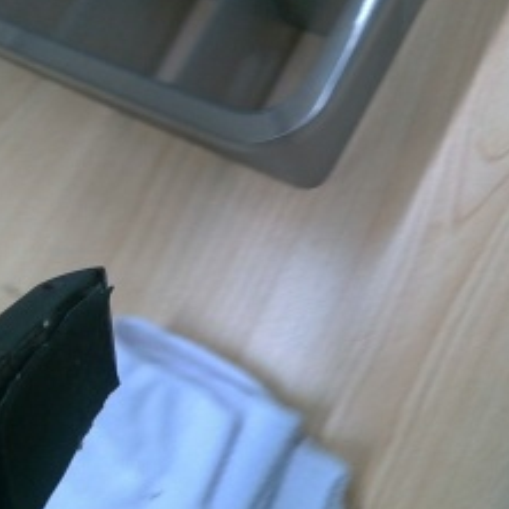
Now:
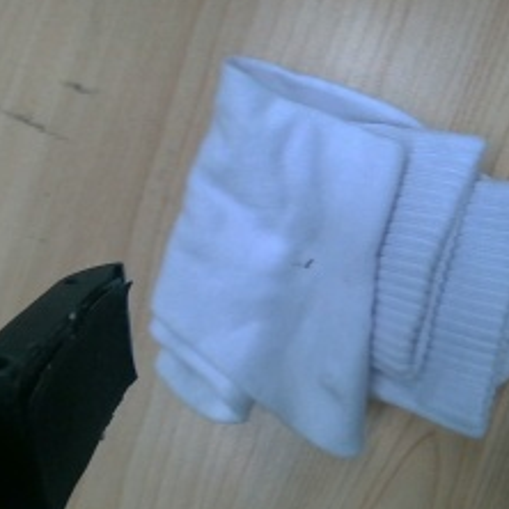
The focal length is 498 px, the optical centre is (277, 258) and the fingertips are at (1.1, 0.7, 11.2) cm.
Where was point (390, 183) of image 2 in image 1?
[223, 445]
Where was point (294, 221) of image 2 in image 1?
[148, 459]
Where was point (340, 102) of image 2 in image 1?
[197, 364]
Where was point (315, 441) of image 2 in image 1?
out of view
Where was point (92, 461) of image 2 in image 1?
out of view
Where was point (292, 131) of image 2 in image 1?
[151, 391]
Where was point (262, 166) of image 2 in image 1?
[126, 414]
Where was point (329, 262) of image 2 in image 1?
[172, 495]
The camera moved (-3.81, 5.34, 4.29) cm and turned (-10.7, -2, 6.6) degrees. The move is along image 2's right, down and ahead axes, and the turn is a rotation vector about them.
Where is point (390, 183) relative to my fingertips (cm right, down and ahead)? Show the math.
Match in image 1: (223, 445)
Lens distortion: small
Corrected for the turn = (223, 445) rotated by (10.7, 2, -6.6) degrees = (258, 348)
Parallax in y = 348 − 183 = 165 px
Pixels from centre = 348 − 258 = 90 px
Depth = (focal length × move down − pixels from centre × move ahead) / parallax = (498 × 5.34 − 90 × 4.29) / 165 = (2659.32 − 386.1) / 165 = 2273.22 / 165 = 13.8 cm
Right of the camera = (x − centre x) × depth / focal length = (390 − 277) × 13.8 / 498 = 3.1 cm
Down from the camera = (y − centre y) × depth / focal length = (183 − 258) × 13.8 / 498 = -2.1 cm
Offset = (right, down, depth) − fingertips = (3.1, -2.1, 13.8) − (1.1, 0.7, 11.2) = (2.0, -2.8, 2.6) cm
Between the fingers? no
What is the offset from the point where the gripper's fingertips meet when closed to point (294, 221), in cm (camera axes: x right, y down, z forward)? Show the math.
Match in image 1: (148, 459)
Lens distortion: small
Corrected for the turn = (148, 459) rotated by (10.7, 2, -6.6) degrees = (190, 368)
Parallax in y = 368 − 221 = 147 px
Pixels from centre = 368 − 258 = 110 px
Depth = (focal length × move down − pixels from centre × move ahead) / parallax = (498 × 5.34 − 110 × 4.29) / 147 = (2659.32 − 471.9) / 147 = 2187.42 / 147 = 14.9 cm
Right of the camera = (x − centre x) × depth / focal length = (294 − 277) × 14.9 / 498 = 0.5 cm
Down from the camera = (y − centre y) × depth / focal length = (221 − 258) × 14.9 / 498 = -1.1 cm
Offset = (right, down, depth) − fingertips = (0.5, -1.1, 14.9) − (1.1, 0.7, 11.2) = (-0.6, -1.8, 3.7) cm
Between the fingers? no
